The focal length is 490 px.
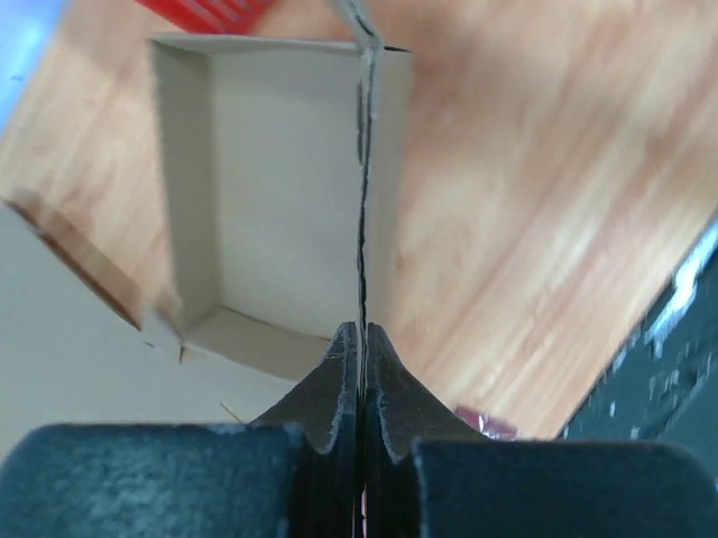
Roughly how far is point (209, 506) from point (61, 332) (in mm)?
630

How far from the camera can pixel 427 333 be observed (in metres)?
0.46

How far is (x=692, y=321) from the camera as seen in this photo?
40.0 centimetres

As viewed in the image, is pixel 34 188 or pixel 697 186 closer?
pixel 697 186

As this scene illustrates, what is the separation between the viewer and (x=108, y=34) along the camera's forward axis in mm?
556

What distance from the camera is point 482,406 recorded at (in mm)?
443

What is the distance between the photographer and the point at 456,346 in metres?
0.45

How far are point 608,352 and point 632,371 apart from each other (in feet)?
0.08

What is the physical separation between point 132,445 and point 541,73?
0.48m

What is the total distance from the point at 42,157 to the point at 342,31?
38.4cm

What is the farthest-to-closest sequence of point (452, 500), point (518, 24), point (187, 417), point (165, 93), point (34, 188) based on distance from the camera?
point (34, 188) → point (187, 417) → point (518, 24) → point (165, 93) → point (452, 500)

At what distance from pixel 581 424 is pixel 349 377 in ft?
1.29

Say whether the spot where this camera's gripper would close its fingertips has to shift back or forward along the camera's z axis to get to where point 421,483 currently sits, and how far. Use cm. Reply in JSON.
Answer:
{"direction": "back", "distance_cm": 11.5}

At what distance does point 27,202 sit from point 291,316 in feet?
1.20

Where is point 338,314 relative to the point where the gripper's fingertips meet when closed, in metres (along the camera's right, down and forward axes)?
(-0.020, 0.024, 0.308)

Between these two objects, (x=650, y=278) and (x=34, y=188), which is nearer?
(x=650, y=278)

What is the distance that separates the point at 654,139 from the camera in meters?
0.41

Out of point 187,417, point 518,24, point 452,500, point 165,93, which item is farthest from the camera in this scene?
point 187,417

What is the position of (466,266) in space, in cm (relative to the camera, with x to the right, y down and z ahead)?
(10.0, -0.2, 45.1)

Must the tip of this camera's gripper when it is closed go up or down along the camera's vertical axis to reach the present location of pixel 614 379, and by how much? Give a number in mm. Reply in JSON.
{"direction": "down", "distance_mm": 77}

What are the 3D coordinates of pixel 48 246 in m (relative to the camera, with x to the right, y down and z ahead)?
(-0.360, -0.027, 0.564)

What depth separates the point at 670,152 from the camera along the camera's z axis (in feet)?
1.35

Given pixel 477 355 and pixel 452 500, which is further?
pixel 477 355

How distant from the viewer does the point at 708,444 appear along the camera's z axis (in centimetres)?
39.1

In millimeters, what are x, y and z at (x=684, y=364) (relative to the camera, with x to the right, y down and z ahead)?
(275, 81, 400)

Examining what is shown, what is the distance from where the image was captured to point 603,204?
42.3 cm

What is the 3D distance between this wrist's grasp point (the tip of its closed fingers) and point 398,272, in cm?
32.0
